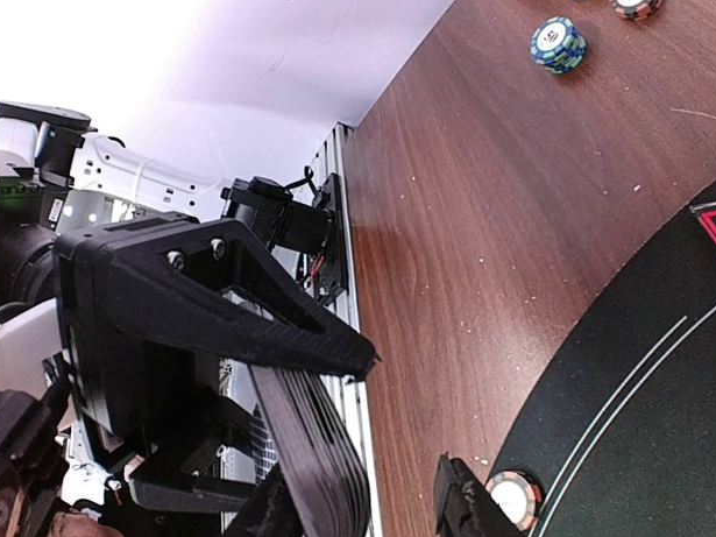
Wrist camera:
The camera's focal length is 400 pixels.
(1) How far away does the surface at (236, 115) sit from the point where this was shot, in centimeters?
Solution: Maybe 60.1 centimeters.
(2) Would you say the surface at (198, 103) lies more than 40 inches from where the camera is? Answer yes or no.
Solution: No.
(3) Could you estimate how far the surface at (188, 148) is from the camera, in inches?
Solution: It's about 25.4 inches away.
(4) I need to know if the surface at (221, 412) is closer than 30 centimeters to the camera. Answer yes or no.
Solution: Yes.
